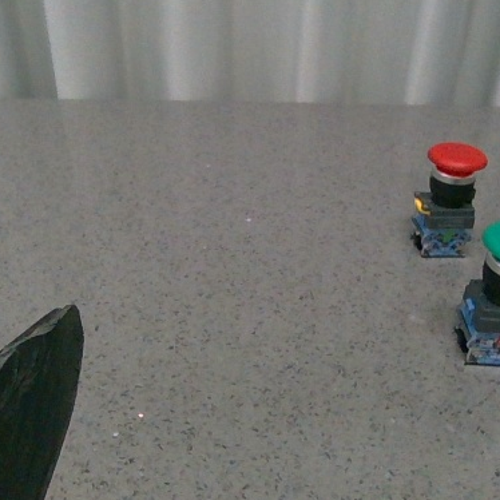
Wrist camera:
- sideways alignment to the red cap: 13.2cm right
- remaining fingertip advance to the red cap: 24.4cm
